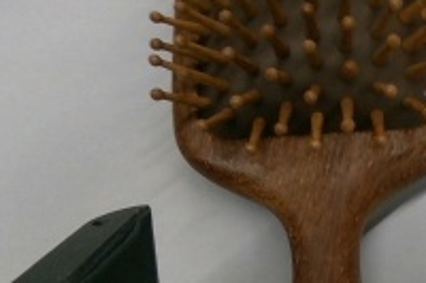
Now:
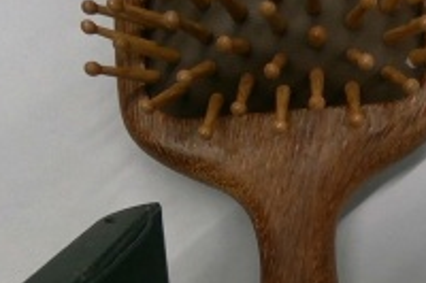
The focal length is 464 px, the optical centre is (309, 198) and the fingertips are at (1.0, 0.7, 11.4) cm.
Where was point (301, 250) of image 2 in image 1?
[330, 256]
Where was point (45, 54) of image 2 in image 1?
[108, 85]
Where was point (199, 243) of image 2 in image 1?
[237, 254]
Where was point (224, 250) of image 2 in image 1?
[260, 259]
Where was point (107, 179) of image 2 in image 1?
[155, 195]
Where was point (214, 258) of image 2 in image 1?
[250, 267]
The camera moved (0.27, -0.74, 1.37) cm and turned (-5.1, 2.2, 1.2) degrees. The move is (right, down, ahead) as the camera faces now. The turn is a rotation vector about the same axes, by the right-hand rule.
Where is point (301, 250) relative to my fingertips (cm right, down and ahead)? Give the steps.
Same point in image 1: (330, 256)
Lens distortion: small
With the camera's turn undone = (330, 256) rotated by (5.1, -2.2, -1.2) degrees = (313, 214)
Parallax in y = 214 - 250 = -36 px
Pixels from centre = 214 - 198 = 16 px
Depth = (focal length * move down - pixels from centre * move ahead) / parallax = (464 * (-0.74) - 16 * 1.37) / (-36) = (-343.36 - 21.92) / (-36) = -365.28 / (-36) = 10.1 cm
Right of the camera = (x - centre x) * depth / focal length = (301 - 309) * 10.1 / 464 = -0.2 cm
Down from the camera = (y - centre y) * depth / focal length = (250 - 198) * 10.1 / 464 = 1.1 cm
From the fingertips = (right, down, depth) - fingertips = (-0.2, 1.1, 10.1) - (1.0, 0.7, 11.4) = (-1.2, 0.4, -1.3) cm
Between the fingers? yes
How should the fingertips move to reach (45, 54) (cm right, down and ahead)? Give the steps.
Same point in image 1: (108, 85)
Lens distortion: small
With the camera's turn undone = (108, 85) rotated by (5.1, -2.2, -1.2) degrees = (78, 42)
Parallax in x = 78 - 45 = 33 px
Pixels from centre = 78 - 309 = -231 px
Depth = (focal length * move right - pixels from centre * move ahead) / parallax = (464 * 0.27 - (-231) * 1.37) / 33 = (125.28 - (-316.47)) / 33 = 441.75 / 33 = 13.4 cm
Right of the camera = (x - centre x) * depth / focal length = (45 - 309) * 13.4 / 464 = -7.6 cm
Down from the camera = (y - centre y) * depth / focal length = (54 - 198) * 13.4 / 464 = -4.2 cm
From the fingertips = (right, down, depth) - fingertips = (-7.6, -4.2, 13.4) - (1.0, 0.7, 11.4) = (-8.6, -4.9, 2.0) cm
Between the fingers? no
